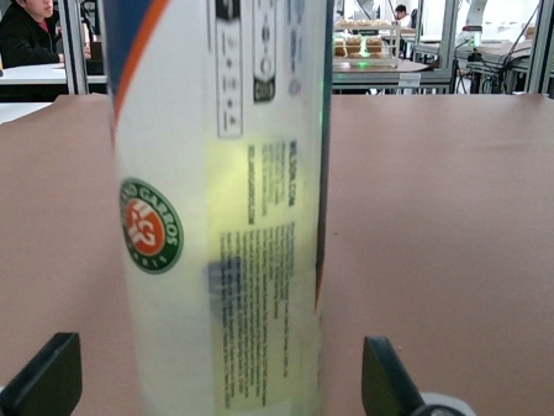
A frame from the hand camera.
So how far away from us is the can at 216,177 in this picture in cm?
Answer: 13 centimeters
The can at 216,177 relative to the end effector axis, up/down, as seen from the wrist camera in cm?
Answer: up: 7 centimeters
